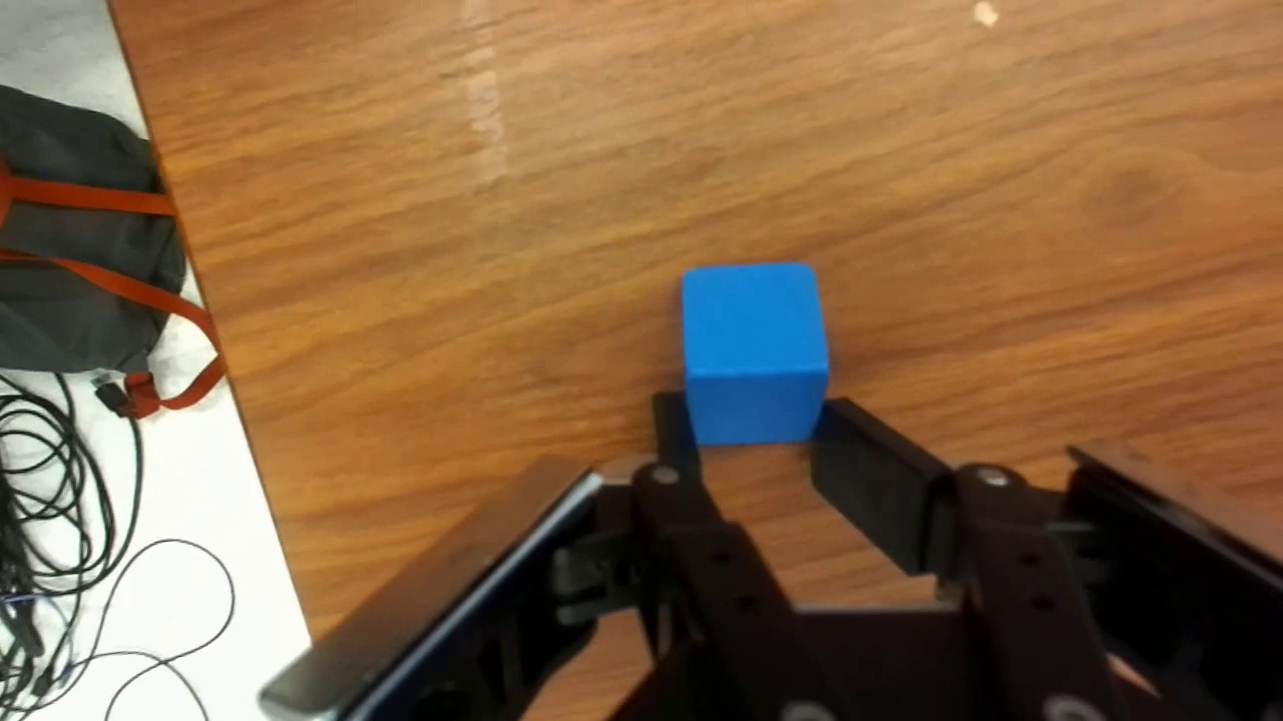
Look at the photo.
Q1. Any idea how wide the blue block at pixel (755, 341) is? A rough figure will do. Spell it out.
A1. Three centimetres

Q2. Checking: how far is the blue block at pixel (755, 341) from my camera right now? A rough figure will do. Spell it out.
A2. Fourteen centimetres

